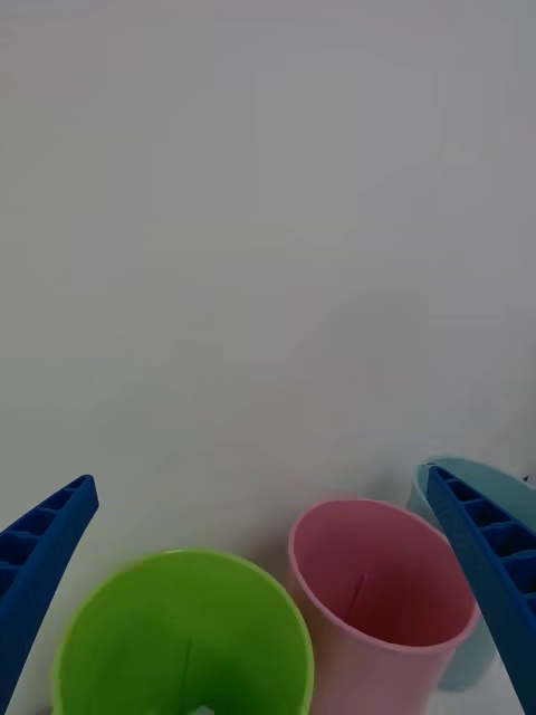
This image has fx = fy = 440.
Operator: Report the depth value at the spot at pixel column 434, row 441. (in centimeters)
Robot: About 63.8 cm.
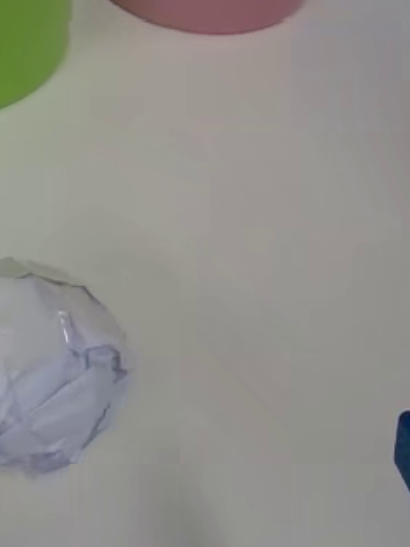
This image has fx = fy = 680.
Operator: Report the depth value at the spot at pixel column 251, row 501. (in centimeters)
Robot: About 24.5 cm.
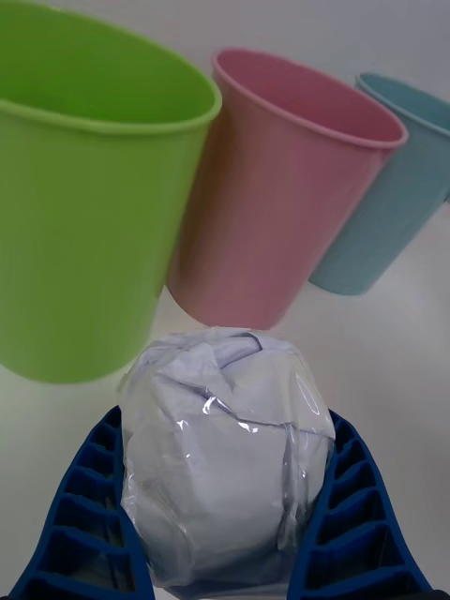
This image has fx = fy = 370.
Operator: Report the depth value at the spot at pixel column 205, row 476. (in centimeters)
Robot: About 8.8 cm.
